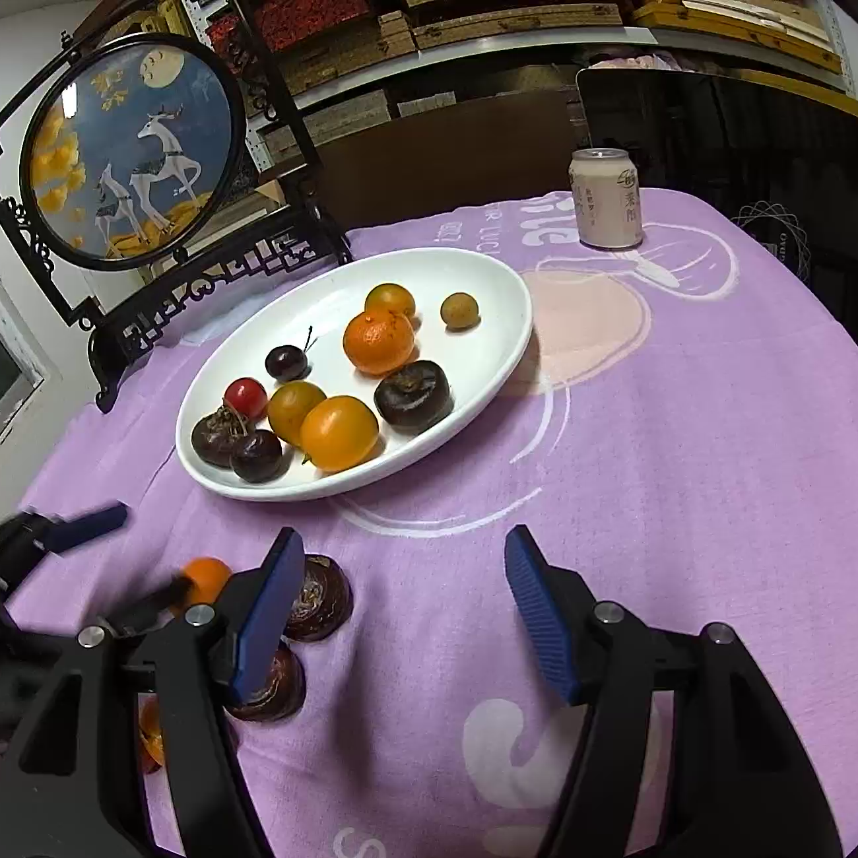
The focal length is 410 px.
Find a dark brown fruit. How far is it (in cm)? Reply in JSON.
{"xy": [414, 397], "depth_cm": 20.3}
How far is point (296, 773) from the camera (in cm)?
11.4
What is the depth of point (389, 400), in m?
0.206
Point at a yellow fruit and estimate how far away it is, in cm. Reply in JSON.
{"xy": [293, 400], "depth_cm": 21.6}
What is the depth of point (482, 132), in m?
0.801
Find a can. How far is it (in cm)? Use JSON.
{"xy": [604, 183], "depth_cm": 26.6}
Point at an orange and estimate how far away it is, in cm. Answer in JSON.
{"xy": [377, 338], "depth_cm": 24.4}
